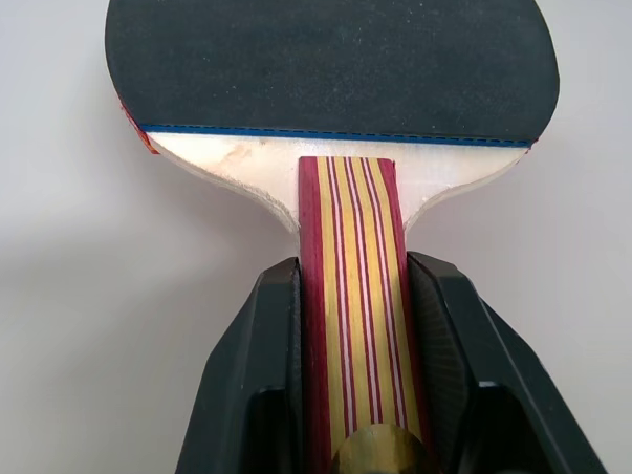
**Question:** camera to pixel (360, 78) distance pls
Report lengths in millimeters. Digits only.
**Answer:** 116

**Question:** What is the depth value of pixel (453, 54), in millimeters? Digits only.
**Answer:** 123

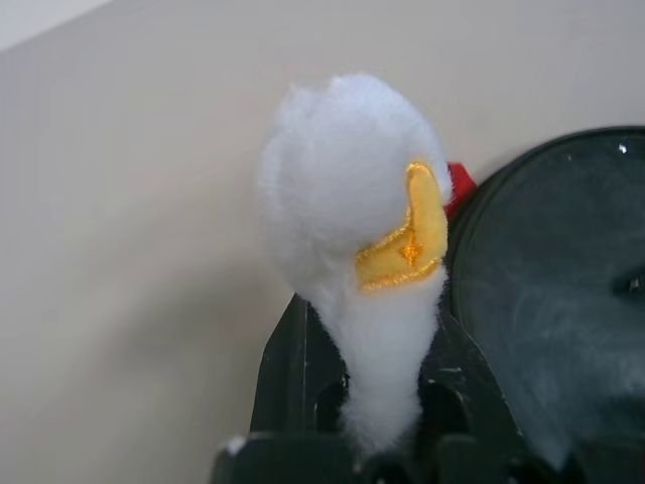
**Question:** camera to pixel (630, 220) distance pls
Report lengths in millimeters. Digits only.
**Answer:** 158

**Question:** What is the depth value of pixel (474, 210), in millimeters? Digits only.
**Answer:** 155

